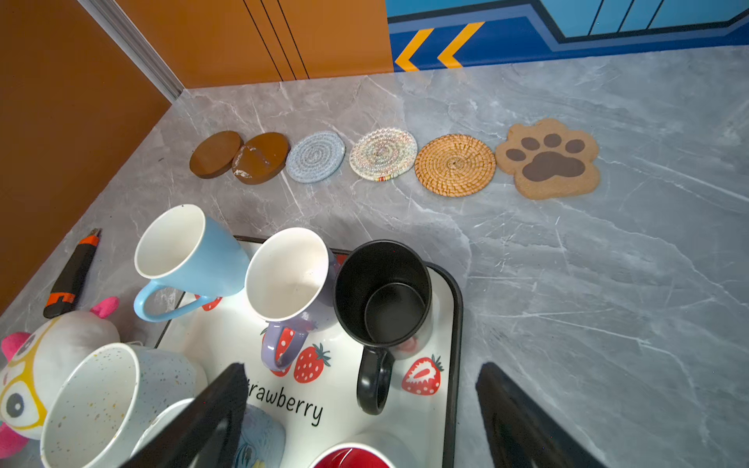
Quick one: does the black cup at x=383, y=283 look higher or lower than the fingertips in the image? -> higher
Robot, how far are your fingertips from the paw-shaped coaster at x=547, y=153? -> approximately 36.9 centimeters
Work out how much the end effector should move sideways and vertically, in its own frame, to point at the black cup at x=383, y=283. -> 2.3 centimeters to the right, then 10.2 centimeters down
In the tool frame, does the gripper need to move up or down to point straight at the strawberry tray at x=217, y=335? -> down
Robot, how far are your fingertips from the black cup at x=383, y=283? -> approximately 20.7 centimeters
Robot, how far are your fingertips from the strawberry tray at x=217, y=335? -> approximately 31.0 centimeters
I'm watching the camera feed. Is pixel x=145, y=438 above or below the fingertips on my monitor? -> below
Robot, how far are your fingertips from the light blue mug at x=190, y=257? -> approximately 24.5 centimeters
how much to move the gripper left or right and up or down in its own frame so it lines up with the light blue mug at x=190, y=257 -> 17.3 centimeters to the left, then 5.8 centimeters down
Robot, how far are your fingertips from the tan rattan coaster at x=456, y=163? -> approximately 33.3 centimeters
